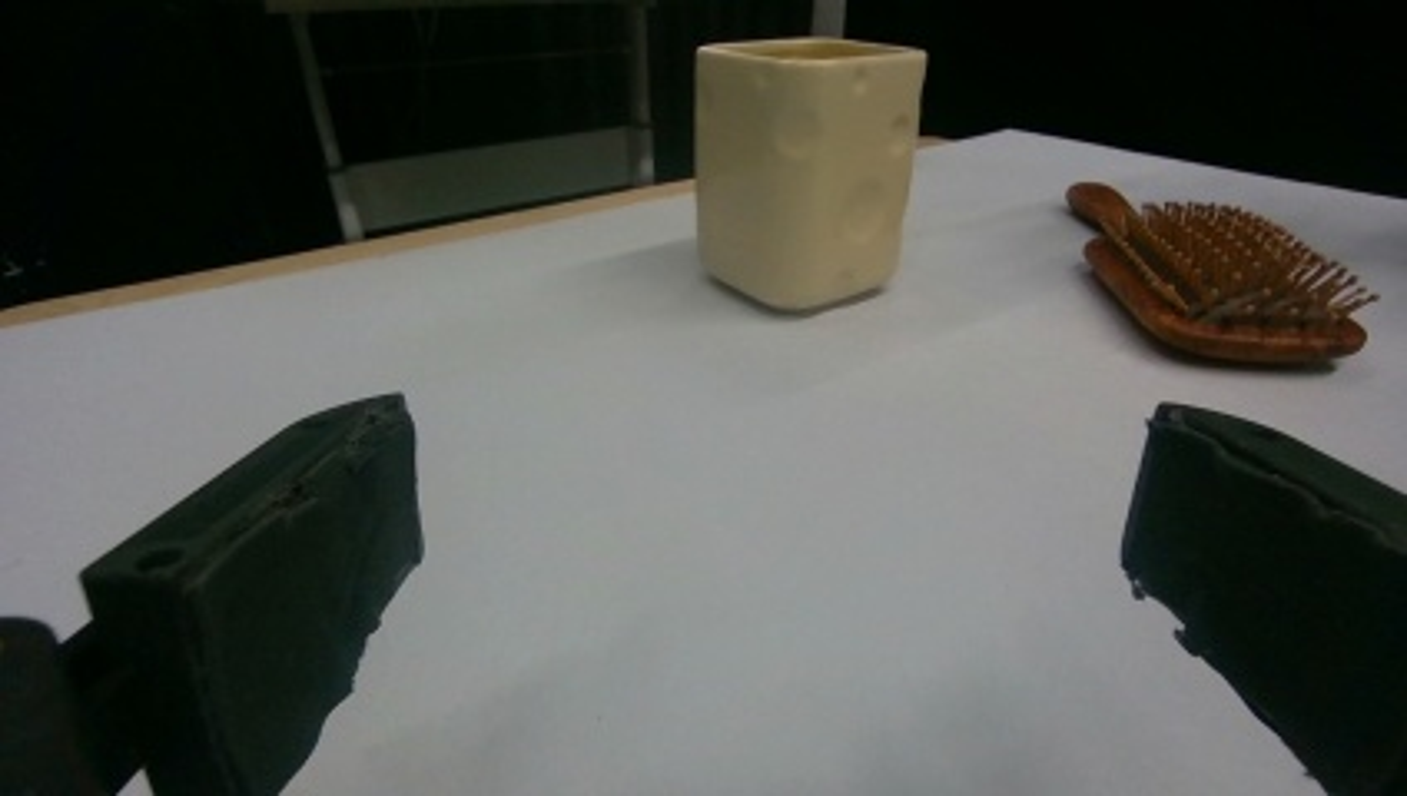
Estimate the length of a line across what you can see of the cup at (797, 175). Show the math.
Physical size ≈ 10.0 cm
Opposite edges: (695, 175), (910, 175)
Apparent size = 910 − 695 = 215 px
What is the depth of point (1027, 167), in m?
0.582
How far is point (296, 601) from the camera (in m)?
0.066
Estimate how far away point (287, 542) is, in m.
0.064
